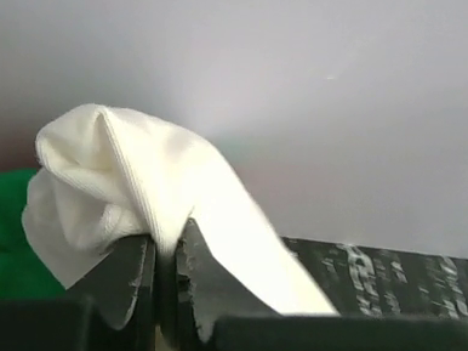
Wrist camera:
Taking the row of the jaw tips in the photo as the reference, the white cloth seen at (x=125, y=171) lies above it.
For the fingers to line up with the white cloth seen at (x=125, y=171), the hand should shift 10 mm to the left.
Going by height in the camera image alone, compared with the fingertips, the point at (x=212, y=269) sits lower.
